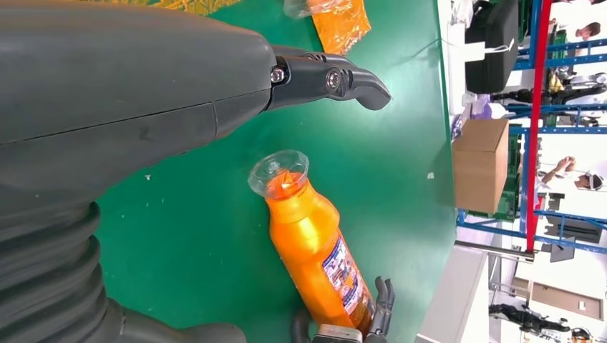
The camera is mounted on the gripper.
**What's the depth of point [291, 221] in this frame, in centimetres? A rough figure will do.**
30 cm from the camera.

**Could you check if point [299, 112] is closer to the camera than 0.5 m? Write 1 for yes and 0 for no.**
1

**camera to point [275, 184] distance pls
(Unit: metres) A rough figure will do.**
Roughly 0.29 m.

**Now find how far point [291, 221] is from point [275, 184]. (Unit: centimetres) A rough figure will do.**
I get 4 cm.

